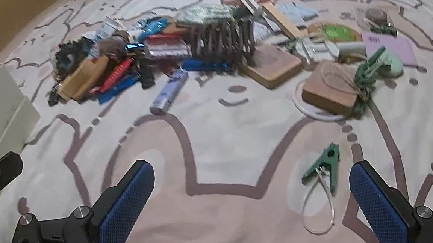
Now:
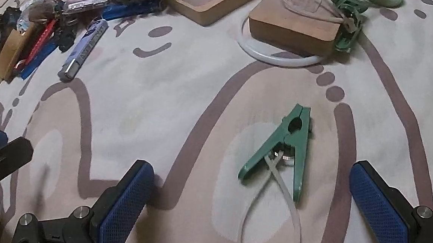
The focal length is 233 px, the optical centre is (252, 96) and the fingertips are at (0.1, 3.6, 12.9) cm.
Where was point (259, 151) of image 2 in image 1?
[312, 166]
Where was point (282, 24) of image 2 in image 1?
[322, 95]
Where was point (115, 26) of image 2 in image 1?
[195, 77]
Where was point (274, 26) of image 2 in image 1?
[317, 96]
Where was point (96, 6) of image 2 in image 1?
[175, 57]
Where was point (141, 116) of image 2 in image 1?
[233, 146]
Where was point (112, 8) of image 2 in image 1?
[189, 62]
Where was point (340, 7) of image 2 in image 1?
[358, 85]
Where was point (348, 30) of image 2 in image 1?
[362, 99]
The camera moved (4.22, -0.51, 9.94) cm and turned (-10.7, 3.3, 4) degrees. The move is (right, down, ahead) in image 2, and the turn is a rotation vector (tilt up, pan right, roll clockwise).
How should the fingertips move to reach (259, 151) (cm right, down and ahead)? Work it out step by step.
Match in image 1: (312, 166)
Lens distortion: too large to triangulate
Estimated depth ≈ 11.3 cm
Right of the camera = (x − centre x) × depth ÷ focal length = (259 − 252) × 11.3 ÷ 233 = 0.3 cm
Down from the camera = (y − centre y) × depth ÷ focal length = (151 − 96) × 11.3 ÷ 233 = 2.7 cm
From the fingertips = (right, down, depth) − fingertips = (0.3, 2.7, 11.3) − (0.1, 3.6, 12.9) = (0.2, -0.9, -1.6) cm
Is that point where the fingertips would close? maybe
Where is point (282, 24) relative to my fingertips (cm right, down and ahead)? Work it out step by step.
Match in image 1: (322, 95)
Lens distortion: too large to triangulate
Estimated depth ≈ 14.9 cm
Right of the camera ≈ 2.0 cm
Down from the camera ≈ -4.8 cm
From the fingertips = (right, down, depth) − fingertips = (2.0, -4.8, 14.9) − (0.1, 3.6, 12.9) = (1.9, -8.4, 2.0) cm
Is that point where the fingertips would close? no
